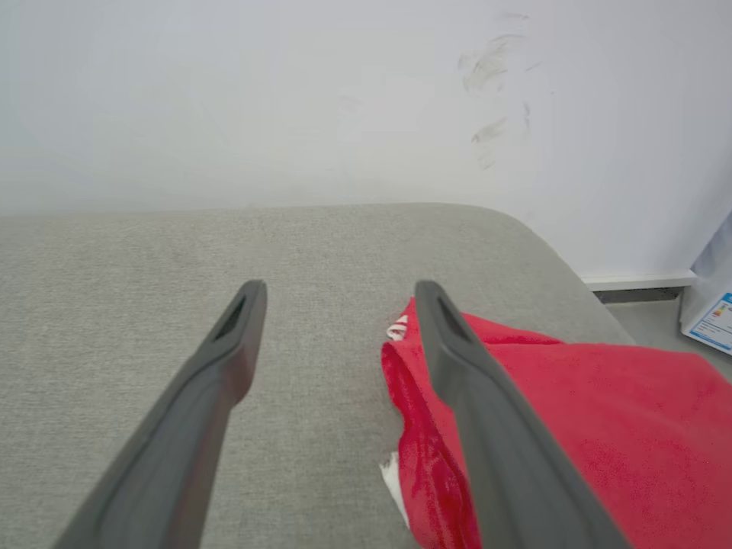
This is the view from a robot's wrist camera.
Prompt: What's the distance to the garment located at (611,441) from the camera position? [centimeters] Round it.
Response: 18 centimeters

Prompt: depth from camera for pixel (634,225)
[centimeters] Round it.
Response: 71 centimeters

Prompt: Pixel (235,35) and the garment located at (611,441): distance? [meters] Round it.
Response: 0.52 meters

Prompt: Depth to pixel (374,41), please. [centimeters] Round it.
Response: 46 centimeters

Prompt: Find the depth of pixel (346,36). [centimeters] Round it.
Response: 45 centimeters

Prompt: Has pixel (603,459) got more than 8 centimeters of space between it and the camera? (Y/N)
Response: Y

